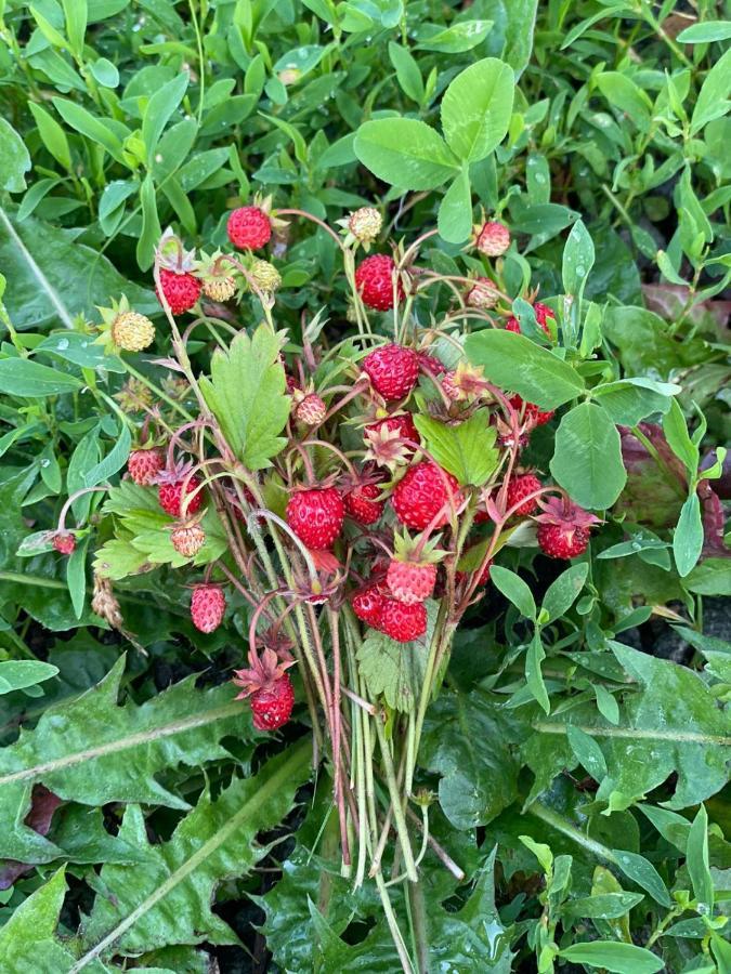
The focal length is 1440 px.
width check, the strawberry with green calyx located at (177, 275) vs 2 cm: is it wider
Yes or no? No
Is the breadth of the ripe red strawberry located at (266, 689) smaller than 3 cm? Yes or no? Yes
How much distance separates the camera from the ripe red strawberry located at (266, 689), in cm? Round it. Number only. 34
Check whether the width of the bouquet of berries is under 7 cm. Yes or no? No
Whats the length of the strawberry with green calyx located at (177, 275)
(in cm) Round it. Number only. 2
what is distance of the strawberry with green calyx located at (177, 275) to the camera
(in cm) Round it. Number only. 34
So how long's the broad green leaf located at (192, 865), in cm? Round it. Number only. 8
